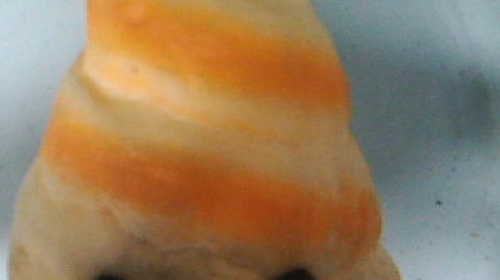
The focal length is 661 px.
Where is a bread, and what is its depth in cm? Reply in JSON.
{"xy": [210, 160], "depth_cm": 10.9}
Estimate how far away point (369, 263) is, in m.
0.128
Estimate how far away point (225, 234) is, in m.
0.109
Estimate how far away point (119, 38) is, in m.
0.111
